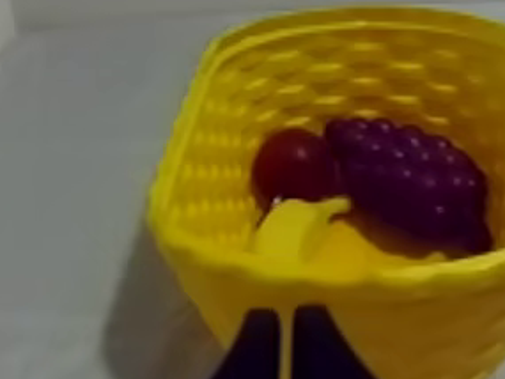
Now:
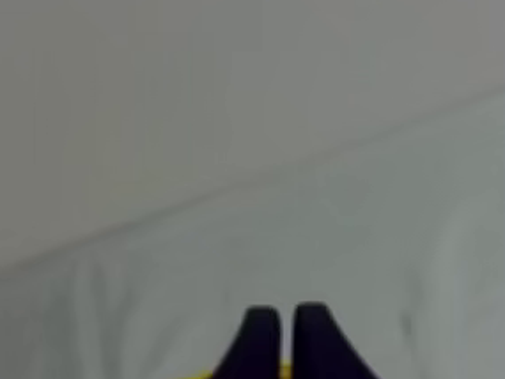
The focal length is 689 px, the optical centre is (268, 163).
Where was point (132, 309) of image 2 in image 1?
hidden
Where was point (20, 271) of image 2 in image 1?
[163, 20]
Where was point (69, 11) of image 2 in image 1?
out of view
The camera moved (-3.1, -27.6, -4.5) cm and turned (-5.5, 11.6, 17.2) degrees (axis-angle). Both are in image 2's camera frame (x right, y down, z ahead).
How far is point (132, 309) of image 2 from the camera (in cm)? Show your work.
In image 1: hidden, so can't triangulate
Depth ≈ 64.6 cm
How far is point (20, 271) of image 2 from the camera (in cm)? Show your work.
In image 1: (163, 20)
Lens distortion: too large to triangulate
Depth ≈ 70.8 cm
